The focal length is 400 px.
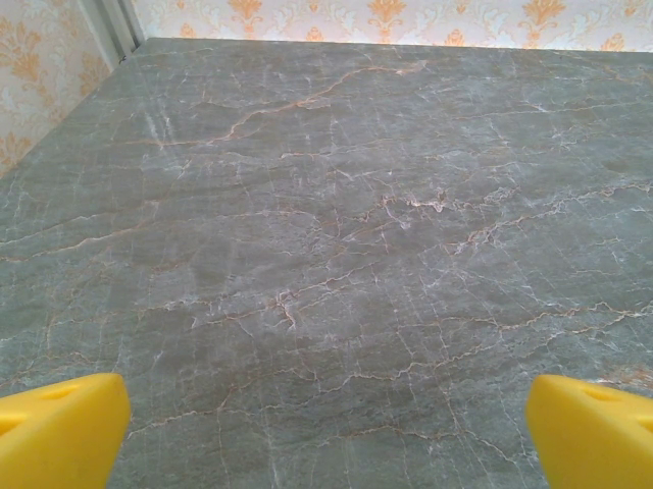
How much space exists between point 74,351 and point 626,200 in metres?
0.310

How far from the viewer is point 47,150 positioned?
29.8 centimetres

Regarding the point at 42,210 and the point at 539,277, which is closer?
the point at 539,277

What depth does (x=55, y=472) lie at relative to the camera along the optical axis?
71 millimetres

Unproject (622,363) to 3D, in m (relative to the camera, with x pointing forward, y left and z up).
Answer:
(0.172, -0.130, -0.051)

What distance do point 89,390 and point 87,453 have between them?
0.041ft

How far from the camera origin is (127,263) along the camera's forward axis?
223mm

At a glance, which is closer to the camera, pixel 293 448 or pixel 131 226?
pixel 293 448

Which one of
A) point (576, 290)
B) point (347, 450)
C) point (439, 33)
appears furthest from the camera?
point (439, 33)

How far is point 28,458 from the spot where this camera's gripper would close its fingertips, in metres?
0.057

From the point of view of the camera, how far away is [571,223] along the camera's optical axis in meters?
0.224

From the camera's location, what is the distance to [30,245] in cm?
23.6

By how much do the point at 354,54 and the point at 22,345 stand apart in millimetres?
338

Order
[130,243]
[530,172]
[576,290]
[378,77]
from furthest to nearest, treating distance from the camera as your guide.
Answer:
1. [378,77]
2. [530,172]
3. [130,243]
4. [576,290]

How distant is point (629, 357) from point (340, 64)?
0.306 meters

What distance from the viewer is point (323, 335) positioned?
188 mm

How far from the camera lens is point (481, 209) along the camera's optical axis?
0.772ft

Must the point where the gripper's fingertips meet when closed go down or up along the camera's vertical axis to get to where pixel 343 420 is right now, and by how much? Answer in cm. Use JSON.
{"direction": "down", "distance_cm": 3.7}

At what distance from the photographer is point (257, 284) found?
209 mm

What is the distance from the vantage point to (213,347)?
187 millimetres

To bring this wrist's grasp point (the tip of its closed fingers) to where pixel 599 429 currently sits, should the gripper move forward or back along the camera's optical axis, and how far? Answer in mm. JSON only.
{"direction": "back", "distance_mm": 23}

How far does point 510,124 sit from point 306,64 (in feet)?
0.608

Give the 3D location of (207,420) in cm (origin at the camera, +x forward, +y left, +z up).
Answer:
(16.6, 4.7, -7.3)

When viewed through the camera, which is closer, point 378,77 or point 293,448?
point 293,448

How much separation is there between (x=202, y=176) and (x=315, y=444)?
18.4 cm

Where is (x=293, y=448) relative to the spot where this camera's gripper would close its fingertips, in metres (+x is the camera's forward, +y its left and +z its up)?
(0.063, 0.012, -0.045)

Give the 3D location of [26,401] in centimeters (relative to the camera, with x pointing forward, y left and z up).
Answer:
(7.5, 5.6, -3.0)
